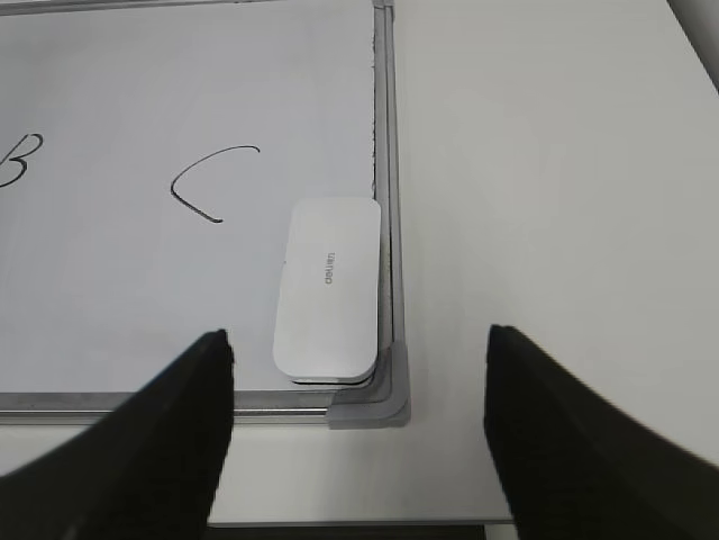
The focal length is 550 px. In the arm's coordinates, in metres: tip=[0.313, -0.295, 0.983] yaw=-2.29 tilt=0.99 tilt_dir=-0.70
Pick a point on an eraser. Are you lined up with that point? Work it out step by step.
Eraser: at (328, 287)
Going straight down, the gripper lands at: (367, 506)
Gap right in the image ≈ -0.021 m
Gap up in the image ≈ 0.124 m
Image right, in the arm's axes = (cos(yaw), sin(yaw)) = (cos(-2.29), sin(-2.29)) = (-0.659, -0.752)
Image up, in the arm's axes = (-sin(yaw), cos(yaw)) = (0.752, -0.659)
Move = gap right × image right + gap up × image up = -0.021 × (-0.659, -0.752) + 0.124 × (0.752, -0.659) = (0.107, -0.066) m
New position = tip + move = (0.313, -0.295) + (0.107, -0.066) = (0.420, -0.361) m
Length of the move = √(0.107² + (-0.066)²) = 0.126 m
Lined up (within 0.02 m)? 0.126 ≥ 0.02, so no
